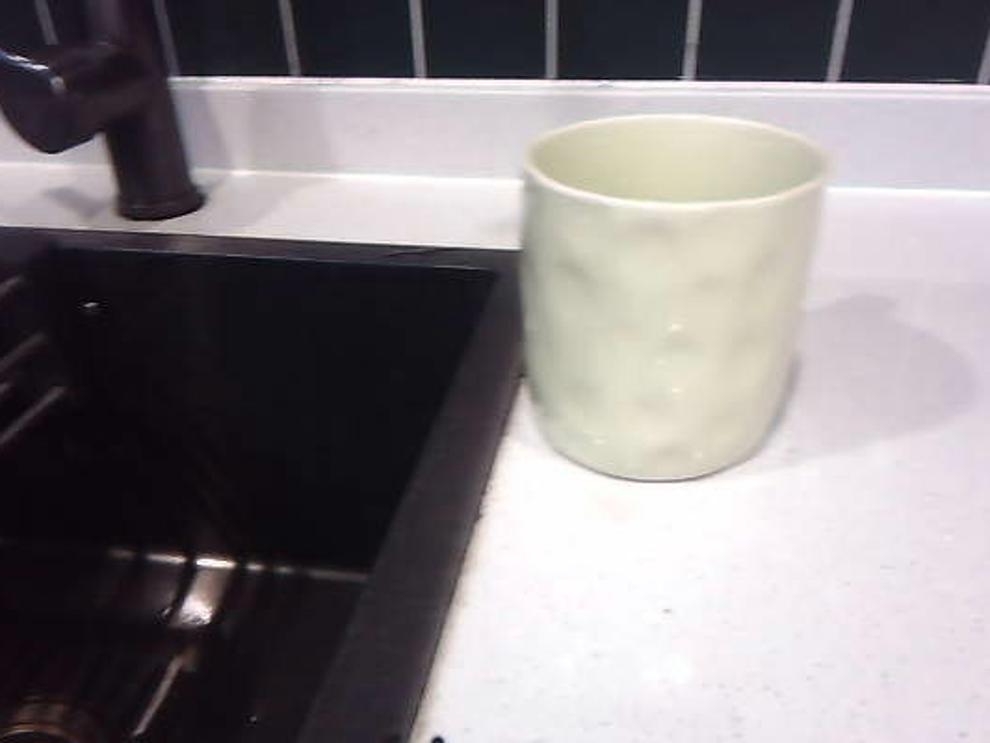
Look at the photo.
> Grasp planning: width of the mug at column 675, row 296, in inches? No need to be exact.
The estimated width of the mug at column 675, row 296 is 3 inches.
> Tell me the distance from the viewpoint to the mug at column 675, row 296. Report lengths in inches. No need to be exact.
The z-distance from the camera to the mug at column 675, row 296 is 9 inches.
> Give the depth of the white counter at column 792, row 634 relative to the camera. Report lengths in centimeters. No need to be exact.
The range from the camera to the white counter at column 792, row 634 is 22 centimeters.
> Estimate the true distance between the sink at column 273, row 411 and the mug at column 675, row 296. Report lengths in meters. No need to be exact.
Between the sink at column 273, row 411 and the mug at column 675, row 296, the distance is 0.28 meters.
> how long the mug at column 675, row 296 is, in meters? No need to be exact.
The real-world length of the mug at column 675, row 296 comes to approximately 0.12 meters.
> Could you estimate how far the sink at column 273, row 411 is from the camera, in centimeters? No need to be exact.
The distance from the camera to the sink at column 273, row 411 is 45 centimeters.
